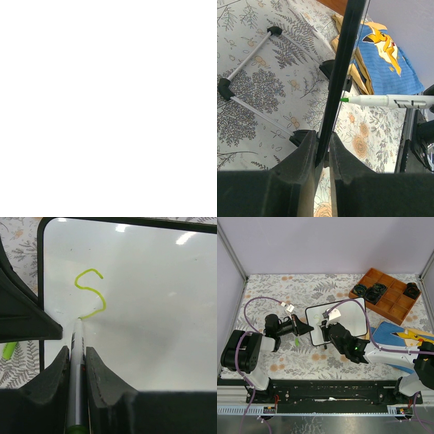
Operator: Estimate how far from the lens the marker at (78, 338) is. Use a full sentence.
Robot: From the lens, the marker at (78, 338) is about 166 millimetres away.
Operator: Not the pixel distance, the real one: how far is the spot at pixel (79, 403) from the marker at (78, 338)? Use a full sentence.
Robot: Between the spot at pixel (79, 403) and the marker at (78, 338), the distance is 78 millimetres.
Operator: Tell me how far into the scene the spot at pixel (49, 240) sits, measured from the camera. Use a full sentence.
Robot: The camera's distance to the spot at pixel (49, 240) comes out to 186 millimetres.
